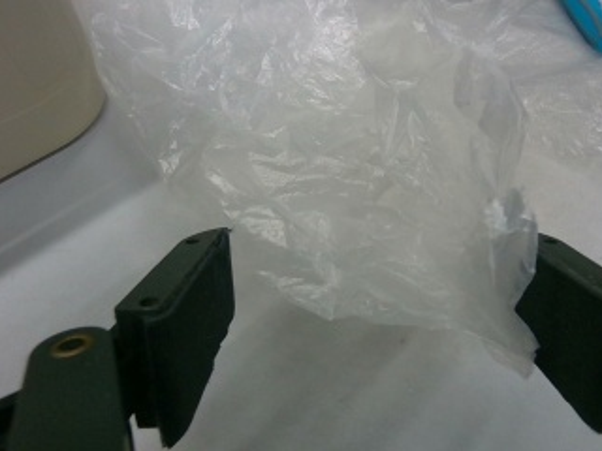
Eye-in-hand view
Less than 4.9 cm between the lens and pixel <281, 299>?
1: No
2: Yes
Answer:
1
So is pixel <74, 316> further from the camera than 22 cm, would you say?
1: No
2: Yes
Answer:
1
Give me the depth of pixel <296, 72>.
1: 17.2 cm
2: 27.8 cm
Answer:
1
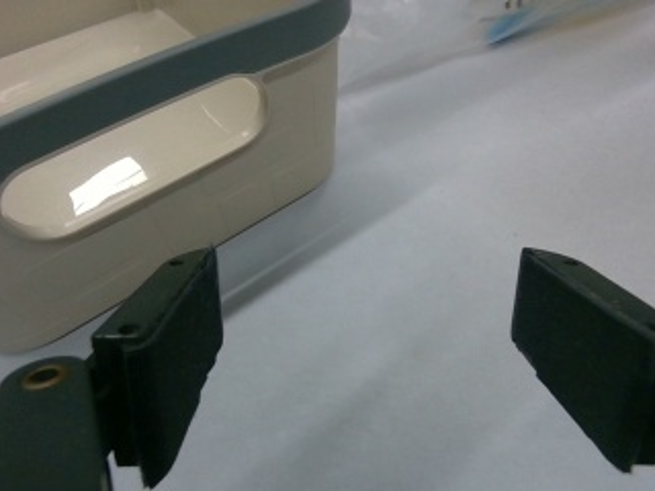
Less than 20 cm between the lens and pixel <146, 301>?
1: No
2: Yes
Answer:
2
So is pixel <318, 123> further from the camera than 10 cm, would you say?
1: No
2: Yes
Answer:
2
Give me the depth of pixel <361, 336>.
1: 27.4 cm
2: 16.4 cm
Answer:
2
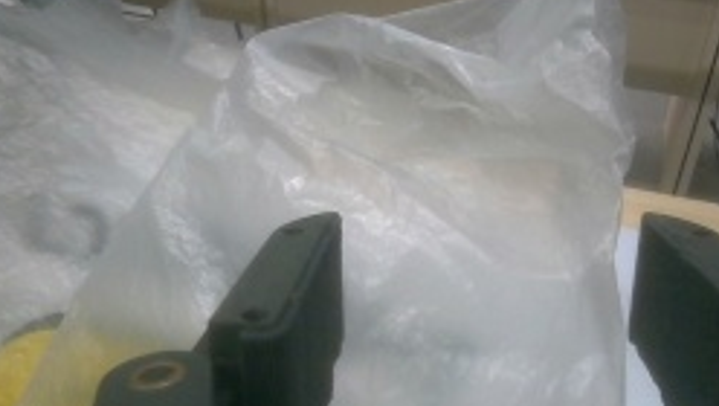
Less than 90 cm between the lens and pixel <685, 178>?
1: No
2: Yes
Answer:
1
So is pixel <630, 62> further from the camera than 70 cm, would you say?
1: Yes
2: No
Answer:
1
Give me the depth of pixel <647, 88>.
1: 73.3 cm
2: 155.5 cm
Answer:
2
